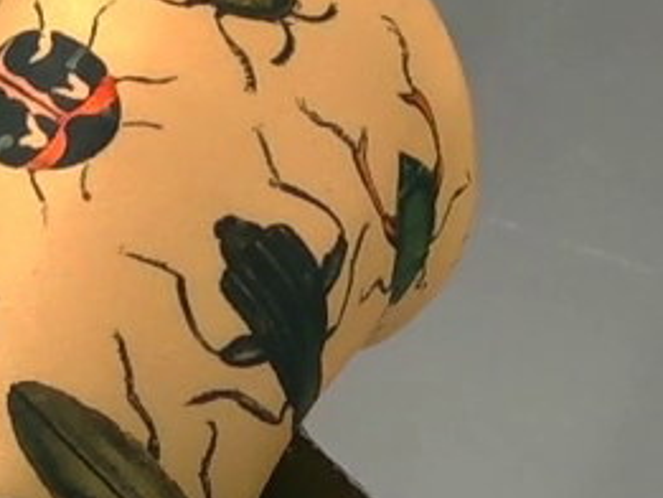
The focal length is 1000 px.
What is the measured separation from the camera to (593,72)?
254mm

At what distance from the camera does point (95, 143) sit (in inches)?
3.50

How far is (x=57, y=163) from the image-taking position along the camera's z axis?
0.290 ft

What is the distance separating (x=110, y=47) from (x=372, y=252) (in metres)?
0.032

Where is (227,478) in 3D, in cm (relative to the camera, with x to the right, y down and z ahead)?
(-1.0, 2.1, 9.0)

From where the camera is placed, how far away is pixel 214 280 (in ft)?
0.292

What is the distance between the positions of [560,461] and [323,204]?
220 mm

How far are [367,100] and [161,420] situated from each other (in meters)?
0.037

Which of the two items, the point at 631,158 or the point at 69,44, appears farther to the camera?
the point at 631,158

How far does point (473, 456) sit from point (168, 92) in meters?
0.225

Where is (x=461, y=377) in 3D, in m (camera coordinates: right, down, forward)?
(0.036, 0.036, 0.287)

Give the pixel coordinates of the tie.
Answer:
[171,171]

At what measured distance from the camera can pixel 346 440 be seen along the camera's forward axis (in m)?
0.296

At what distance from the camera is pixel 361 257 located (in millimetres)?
98

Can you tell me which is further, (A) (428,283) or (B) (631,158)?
(B) (631,158)

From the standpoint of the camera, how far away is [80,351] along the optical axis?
0.278 ft

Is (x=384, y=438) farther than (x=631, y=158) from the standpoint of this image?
Yes

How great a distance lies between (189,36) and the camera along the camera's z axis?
0.303 feet
